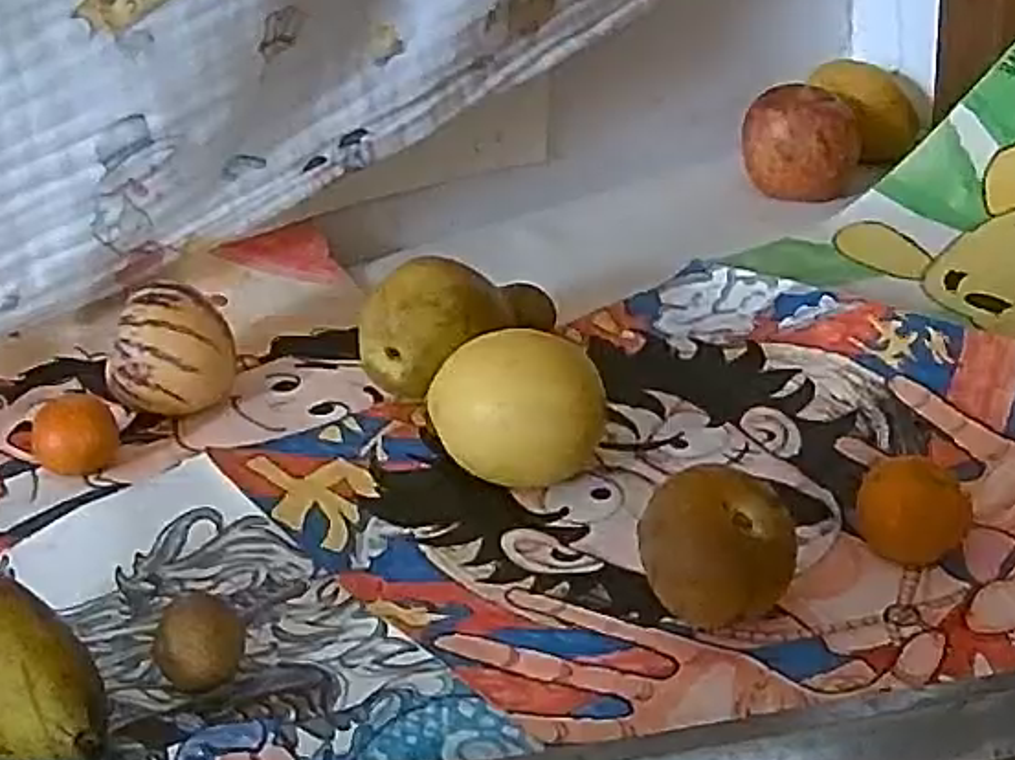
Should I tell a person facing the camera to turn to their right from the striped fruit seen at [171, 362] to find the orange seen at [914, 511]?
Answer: no
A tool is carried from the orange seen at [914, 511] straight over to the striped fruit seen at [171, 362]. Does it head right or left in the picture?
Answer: left
